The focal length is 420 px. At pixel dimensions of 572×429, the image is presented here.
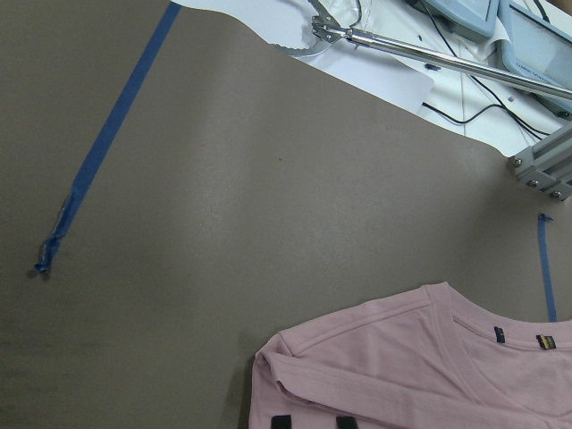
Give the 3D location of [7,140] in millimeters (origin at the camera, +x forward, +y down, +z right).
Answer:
(255, -47, -172)

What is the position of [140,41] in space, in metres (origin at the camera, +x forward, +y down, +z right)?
(0.326, -0.138, -0.115)

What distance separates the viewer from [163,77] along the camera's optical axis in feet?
1.050

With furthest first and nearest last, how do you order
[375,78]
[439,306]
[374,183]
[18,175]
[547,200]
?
[375,78] > [547,200] > [374,183] > [439,306] > [18,175]

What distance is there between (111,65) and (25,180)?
110mm

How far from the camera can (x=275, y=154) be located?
33.1cm

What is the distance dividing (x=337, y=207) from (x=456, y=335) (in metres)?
0.135

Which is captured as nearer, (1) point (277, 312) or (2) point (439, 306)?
(1) point (277, 312)

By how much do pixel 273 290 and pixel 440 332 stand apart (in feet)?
0.452

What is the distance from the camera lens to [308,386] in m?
0.260

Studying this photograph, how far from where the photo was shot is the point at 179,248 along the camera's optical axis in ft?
0.879

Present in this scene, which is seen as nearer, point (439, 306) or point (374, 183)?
point (439, 306)

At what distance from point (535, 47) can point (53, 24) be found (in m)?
0.827

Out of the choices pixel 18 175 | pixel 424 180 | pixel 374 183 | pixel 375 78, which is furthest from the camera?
pixel 375 78

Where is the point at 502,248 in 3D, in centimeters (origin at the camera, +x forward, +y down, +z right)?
(38.5, 3.0, 20.1)

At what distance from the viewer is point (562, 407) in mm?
333

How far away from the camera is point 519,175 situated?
1.402 feet

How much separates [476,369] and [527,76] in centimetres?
59.5

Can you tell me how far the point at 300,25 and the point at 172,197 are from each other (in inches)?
15.50

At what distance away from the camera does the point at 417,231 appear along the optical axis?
0.355 meters

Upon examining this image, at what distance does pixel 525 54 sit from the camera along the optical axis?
2.475 ft

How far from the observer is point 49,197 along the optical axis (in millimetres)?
250

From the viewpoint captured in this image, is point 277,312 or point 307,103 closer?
point 277,312
